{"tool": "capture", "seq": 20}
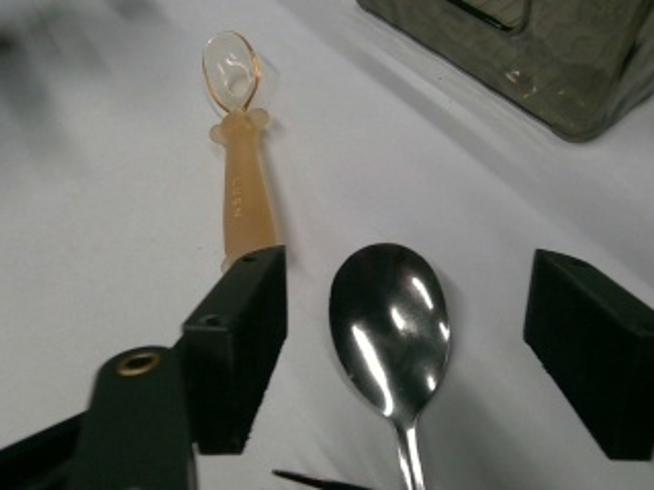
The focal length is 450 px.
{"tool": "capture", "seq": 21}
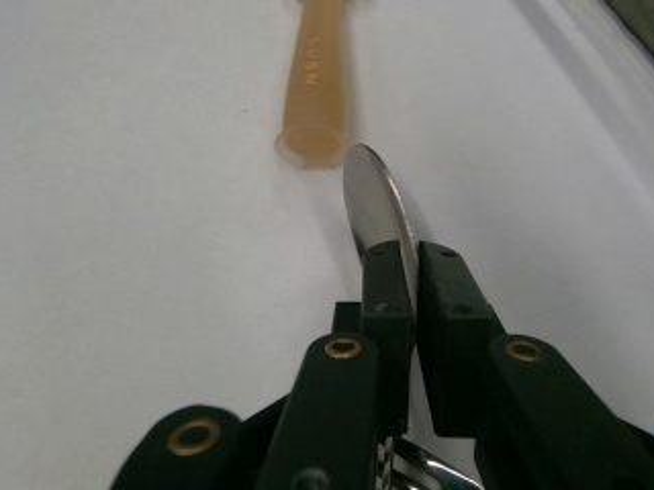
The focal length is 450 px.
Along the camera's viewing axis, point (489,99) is fourteen centimetres out.
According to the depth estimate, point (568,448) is five centimetres from the camera.
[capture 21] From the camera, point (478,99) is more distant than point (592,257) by two centimetres.
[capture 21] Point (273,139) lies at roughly fourteen centimetres from the camera.
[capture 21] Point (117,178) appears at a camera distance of fourteen centimetres.
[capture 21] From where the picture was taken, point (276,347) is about twelve centimetres away.
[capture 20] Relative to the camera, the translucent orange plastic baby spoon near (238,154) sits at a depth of eighteen centimetres.
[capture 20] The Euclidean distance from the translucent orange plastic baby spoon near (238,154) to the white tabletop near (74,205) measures eight centimetres.
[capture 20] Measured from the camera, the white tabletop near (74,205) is twenty-one centimetres away.
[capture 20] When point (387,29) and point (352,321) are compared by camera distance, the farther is point (387,29).
